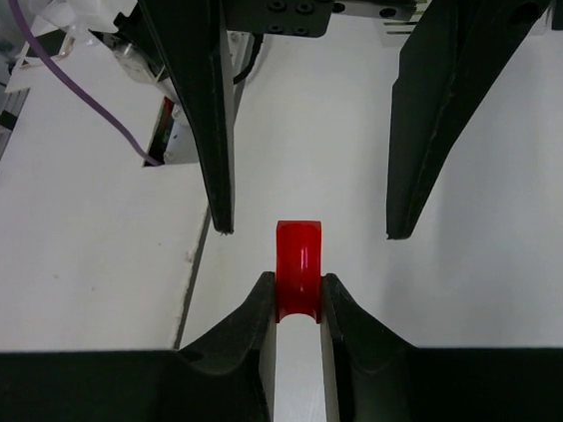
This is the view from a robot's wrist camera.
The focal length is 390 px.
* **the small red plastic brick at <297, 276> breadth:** 1.5cm
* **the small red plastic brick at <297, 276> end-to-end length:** 3.2cm
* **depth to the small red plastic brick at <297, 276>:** 13.7cm
